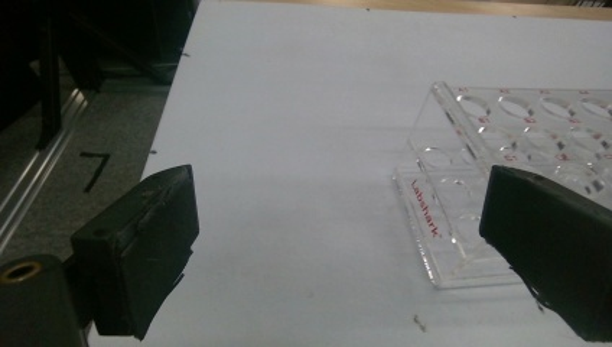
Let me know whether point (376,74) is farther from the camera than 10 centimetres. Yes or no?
yes

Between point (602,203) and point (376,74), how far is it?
20.8 centimetres

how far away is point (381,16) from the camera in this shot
37.8 centimetres

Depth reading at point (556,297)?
7.3 centimetres

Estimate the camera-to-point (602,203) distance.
12.1 centimetres

